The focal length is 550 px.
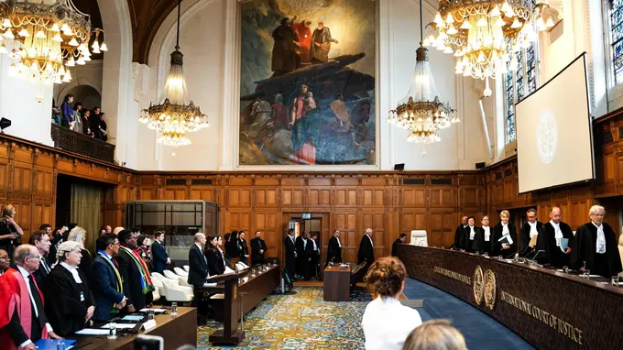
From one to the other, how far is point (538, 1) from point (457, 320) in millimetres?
7074

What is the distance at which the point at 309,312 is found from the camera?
10.2m

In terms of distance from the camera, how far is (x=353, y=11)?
1853cm

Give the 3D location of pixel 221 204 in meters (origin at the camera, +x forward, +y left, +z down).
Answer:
(18.07, 2.96, 0.98)

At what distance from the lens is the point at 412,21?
1820cm

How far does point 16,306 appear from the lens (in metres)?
4.00

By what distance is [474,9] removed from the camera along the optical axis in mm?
6417

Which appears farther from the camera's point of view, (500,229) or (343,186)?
(343,186)

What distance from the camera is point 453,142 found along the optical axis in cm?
1775

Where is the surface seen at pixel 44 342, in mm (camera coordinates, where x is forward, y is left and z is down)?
(3961, 1901, 1192)

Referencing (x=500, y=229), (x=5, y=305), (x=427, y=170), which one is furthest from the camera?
(x=427, y=170)

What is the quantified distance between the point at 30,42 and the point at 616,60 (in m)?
9.21

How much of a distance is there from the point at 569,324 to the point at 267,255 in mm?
13508

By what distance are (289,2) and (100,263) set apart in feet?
48.2

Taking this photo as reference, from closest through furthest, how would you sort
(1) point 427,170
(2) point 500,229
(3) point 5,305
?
(3) point 5,305, (2) point 500,229, (1) point 427,170

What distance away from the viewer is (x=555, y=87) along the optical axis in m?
10.2

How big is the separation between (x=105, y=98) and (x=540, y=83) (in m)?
12.6

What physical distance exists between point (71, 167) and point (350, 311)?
8.31 meters

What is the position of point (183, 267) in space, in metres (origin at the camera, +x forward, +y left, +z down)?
(13.03, 3.02, 2.20)

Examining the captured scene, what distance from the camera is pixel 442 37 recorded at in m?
7.04

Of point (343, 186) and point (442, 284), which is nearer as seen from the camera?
point (442, 284)

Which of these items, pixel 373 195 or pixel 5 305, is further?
pixel 373 195

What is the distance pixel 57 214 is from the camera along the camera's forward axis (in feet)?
51.3
